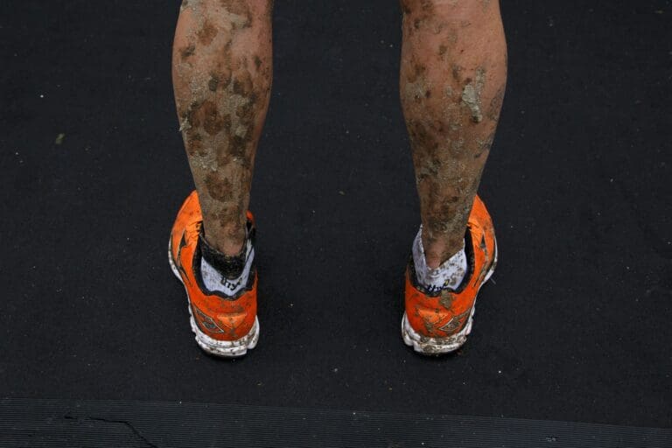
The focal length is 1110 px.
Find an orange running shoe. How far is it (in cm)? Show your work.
Position in the image: (206, 304)
Endpoints: (180, 208), (240, 355)
Size in pixels = √((240 − 180)² + (355 − 208)²) = 159 px
Real size ≈ 19.4 cm
Distance = focal length × real size ÷ size in pixels = 1110 × 19.4 ÷ 159 = 135.4 cm
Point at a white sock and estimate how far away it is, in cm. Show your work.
Position in the image: (440, 273)
Endpoints: (413, 255), (461, 280)
Size in pixels = √((461 − 413)² + (280 − 255)²) = 54 px
Real size ≈ 6.6 cm
Distance = focal length × real size ÷ size in pixels = 1110 × 6.6 ÷ 54 = 135.7 cm
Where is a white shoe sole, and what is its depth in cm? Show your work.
Position in the image: (210, 341)
Endpoints: (168, 240), (241, 355)
Size in pixels = √((241 − 168)² + (355 − 240)²) = 136 px
Real size ≈ 16.8 cm
Distance = focal length × real size ÷ size in pixels = 1110 × 16.8 ÷ 136 = 137.1 cm
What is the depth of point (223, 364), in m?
1.382
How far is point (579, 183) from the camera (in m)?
1.572
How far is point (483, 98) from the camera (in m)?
1.173
